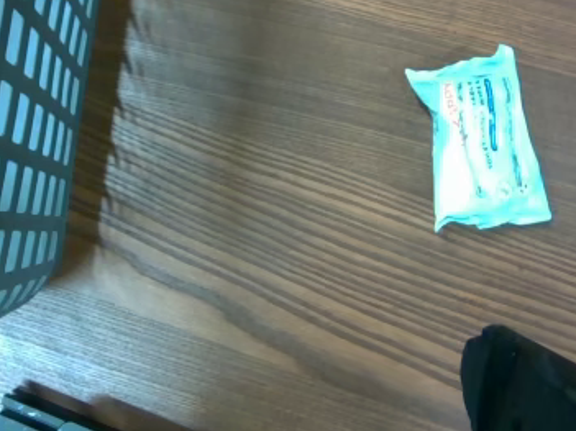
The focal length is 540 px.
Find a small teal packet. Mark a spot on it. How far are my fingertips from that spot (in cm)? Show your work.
Where the fingertips would meet: at (215, 354), depth ≈ 9.5 cm
Small teal packet: at (484, 158), depth ≈ 35.7 cm
Forward = object depth - fingertip depth = 35.7 - 9.5 = 26.2 cm
Right of the fingertips ≈ 17.8 cm
Down from the fingertips ≈ -3.9 cm
Total distance = √(forward² + right² + down²) = √(26.2² + 17.8² + (-3.9)²) = 31.9 cm
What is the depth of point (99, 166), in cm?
42.4
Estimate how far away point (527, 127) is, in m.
0.391
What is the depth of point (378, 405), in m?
0.375
